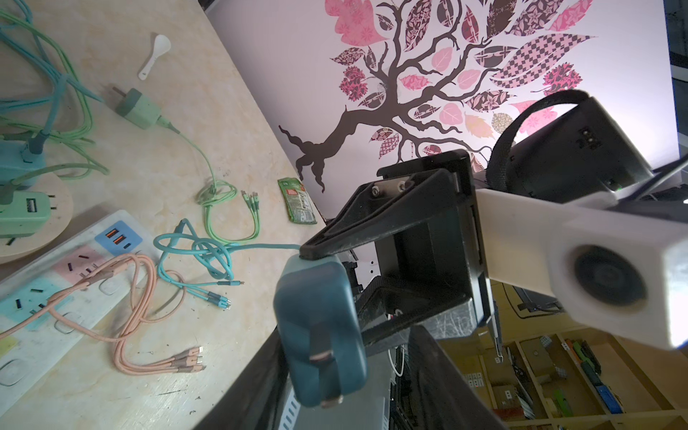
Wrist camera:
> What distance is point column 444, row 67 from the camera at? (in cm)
64.5 centimetres or so.
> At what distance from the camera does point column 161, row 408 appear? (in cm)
That's 29.3 centimetres.
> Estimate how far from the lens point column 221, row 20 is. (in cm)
Roughly 71.5 centimetres.
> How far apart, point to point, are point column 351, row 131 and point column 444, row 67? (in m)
About 0.301 metres apart.
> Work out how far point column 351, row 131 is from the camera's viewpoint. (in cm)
75.8 centimetres from the camera.
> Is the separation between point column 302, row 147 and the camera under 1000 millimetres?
Yes.
